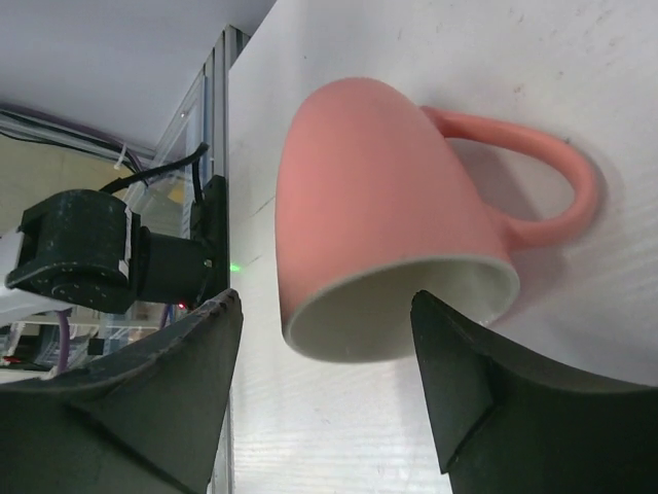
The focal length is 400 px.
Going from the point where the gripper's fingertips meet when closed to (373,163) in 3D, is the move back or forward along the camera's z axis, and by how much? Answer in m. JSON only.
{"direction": "back", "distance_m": 0.019}

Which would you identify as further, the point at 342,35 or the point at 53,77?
the point at 53,77

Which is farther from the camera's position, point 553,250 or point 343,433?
point 343,433

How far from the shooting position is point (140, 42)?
497mm

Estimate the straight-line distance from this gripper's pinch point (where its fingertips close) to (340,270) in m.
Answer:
0.04

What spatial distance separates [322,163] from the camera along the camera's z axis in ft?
0.46

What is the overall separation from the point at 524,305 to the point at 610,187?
0.163 feet

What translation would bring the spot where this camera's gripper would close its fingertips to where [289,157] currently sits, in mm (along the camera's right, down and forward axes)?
(-15, -54, 11)

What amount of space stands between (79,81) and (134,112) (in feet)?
0.26

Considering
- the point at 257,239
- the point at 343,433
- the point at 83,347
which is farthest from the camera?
the point at 83,347

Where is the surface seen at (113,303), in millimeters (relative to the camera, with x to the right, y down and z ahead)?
(-172, 42, 315)

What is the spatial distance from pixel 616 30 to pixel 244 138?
307 millimetres

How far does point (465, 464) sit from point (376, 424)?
0.11 m

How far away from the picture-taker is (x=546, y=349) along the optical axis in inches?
5.56

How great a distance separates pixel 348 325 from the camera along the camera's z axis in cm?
16.5

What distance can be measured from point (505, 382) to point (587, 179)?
96mm

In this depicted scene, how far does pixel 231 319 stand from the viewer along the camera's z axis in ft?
0.43

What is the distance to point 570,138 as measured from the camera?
148 millimetres

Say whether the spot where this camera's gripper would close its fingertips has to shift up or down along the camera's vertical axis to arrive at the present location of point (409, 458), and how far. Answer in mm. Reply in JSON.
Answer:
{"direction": "down", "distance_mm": 75}

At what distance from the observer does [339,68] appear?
277mm

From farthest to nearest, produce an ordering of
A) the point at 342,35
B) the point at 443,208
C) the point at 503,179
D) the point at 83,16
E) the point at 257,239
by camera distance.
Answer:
the point at 83,16, the point at 257,239, the point at 342,35, the point at 503,179, the point at 443,208

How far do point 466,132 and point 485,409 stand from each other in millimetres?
125

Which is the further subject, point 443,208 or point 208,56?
point 208,56

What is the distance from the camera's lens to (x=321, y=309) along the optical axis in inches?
6.14

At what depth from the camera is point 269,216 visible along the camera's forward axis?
0.32 m

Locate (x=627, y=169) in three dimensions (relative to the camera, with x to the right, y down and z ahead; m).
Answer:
(0.099, -0.027, 0.131)

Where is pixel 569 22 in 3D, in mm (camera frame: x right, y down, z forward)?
(94, -89, 156)
